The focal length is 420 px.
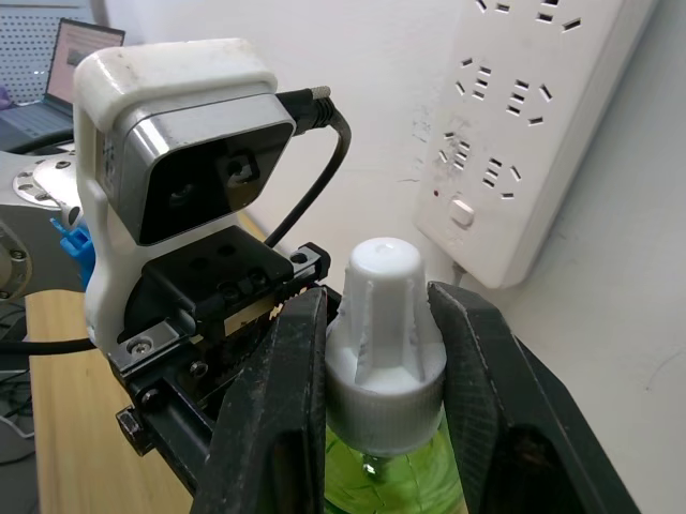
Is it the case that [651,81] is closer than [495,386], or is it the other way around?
[495,386]

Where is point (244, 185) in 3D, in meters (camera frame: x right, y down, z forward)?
(-0.030, -0.022, 0.124)

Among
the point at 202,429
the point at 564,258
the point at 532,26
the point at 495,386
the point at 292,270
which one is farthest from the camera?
the point at 564,258

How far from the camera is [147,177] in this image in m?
0.090

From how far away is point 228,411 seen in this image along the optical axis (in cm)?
6.3

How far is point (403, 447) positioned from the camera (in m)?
0.086

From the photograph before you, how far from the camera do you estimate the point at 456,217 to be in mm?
247

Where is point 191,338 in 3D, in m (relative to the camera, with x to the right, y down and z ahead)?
(-0.045, 0.023, 0.123)

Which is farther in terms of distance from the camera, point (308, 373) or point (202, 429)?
point (202, 429)

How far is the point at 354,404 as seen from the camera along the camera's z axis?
8.0cm

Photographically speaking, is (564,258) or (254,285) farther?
(564,258)

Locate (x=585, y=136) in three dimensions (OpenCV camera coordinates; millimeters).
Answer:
(109, -57, 188)

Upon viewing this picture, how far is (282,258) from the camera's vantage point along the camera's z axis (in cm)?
14.3

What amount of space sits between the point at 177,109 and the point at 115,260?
0.058 metres

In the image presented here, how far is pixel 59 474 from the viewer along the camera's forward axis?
0.295 m

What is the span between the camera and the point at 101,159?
101 mm

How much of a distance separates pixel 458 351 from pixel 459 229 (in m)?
0.179

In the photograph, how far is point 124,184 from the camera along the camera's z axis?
0.319ft

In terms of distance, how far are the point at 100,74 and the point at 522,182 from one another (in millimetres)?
187

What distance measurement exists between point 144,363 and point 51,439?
283mm

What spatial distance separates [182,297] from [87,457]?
0.268 metres

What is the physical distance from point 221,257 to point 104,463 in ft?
0.854

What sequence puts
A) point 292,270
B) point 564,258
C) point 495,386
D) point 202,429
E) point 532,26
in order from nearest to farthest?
point 495,386 → point 202,429 → point 292,270 → point 532,26 → point 564,258
